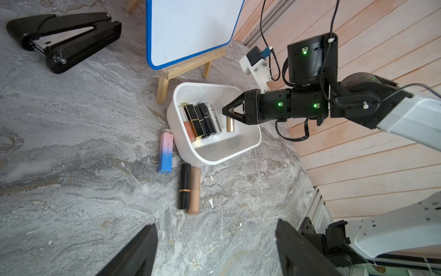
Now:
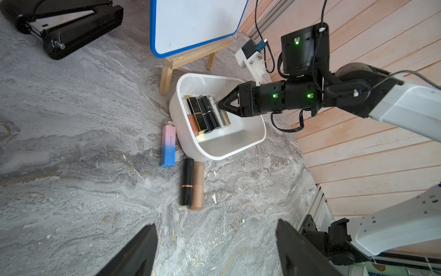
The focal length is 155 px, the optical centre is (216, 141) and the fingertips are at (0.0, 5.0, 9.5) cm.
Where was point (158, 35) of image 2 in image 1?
[153, 48]
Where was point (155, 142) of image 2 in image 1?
[152, 149]
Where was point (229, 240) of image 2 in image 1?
[226, 244]
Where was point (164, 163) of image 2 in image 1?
[161, 169]
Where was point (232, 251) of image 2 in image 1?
[229, 255]
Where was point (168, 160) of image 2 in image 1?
[165, 167]
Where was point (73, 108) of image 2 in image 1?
[74, 118]
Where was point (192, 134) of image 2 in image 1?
[188, 140]
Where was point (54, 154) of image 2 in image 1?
[56, 163]
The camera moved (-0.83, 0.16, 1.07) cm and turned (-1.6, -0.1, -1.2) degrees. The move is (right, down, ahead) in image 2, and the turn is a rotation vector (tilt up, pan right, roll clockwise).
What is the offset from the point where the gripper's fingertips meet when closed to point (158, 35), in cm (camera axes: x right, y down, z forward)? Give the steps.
In image 1: (153, 48)
Lens distortion: small
Without the rotation = (153, 48) rotated by (1.6, 0.1, 1.2) degrees = (154, 41)
Disparity in y = 41 - 35 = 6 px, too small to triangulate
Depth ~ 20.5 cm
Right of the camera ~ -7.8 cm
Down from the camera ~ -13.2 cm
Offset = (right, down, depth) - fingertips = (-7.8, -13.2, 20.5) - (0.0, 5.0, 9.5) = (-7.8, -18.2, 11.0) cm
If I closed now, would that point be between the fingertips? no
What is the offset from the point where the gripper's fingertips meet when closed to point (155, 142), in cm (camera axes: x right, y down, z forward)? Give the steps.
In image 1: (152, 149)
Lens distortion: small
Without the rotation = (152, 149) rotated by (1.6, 0.1, 1.2) degrees = (152, 143)
Disparity in x = 152 - 155 = -3 px, too small to triangulate
Depth ~ 27.4 cm
Right of the camera = (x - centre x) * depth / focal length = (155 - 216) * 27.4 / 155 = -10.8 cm
Down from the camera = (y - centre y) * depth / focal length = (142 - 141) * 27.4 / 155 = 0.2 cm
Offset = (right, down, depth) - fingertips = (-10.8, 0.2, 27.4) - (0.0, 5.0, 9.5) = (-10.8, -4.8, 17.9) cm
If I closed now, would that point be between the fingertips? no
